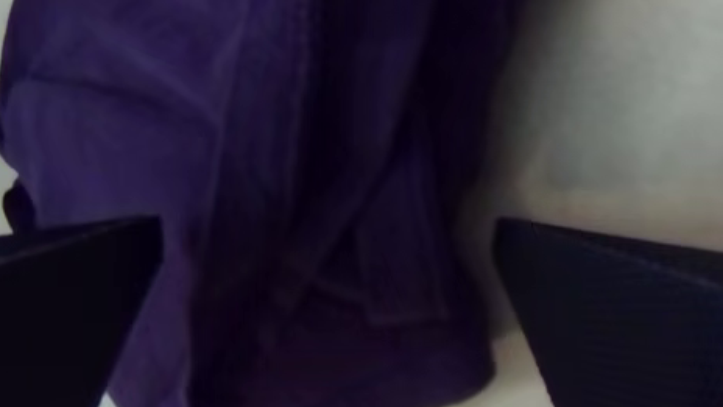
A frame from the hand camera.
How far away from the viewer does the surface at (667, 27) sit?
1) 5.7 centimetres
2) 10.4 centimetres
2)
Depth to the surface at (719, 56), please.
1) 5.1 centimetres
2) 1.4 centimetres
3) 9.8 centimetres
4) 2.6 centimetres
3)
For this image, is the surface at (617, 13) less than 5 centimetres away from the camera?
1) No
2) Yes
1)
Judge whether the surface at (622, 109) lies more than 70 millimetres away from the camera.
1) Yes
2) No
1)
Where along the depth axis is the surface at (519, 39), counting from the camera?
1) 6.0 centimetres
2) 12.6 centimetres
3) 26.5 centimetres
2)
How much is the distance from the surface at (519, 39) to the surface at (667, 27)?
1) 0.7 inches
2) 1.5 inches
2)
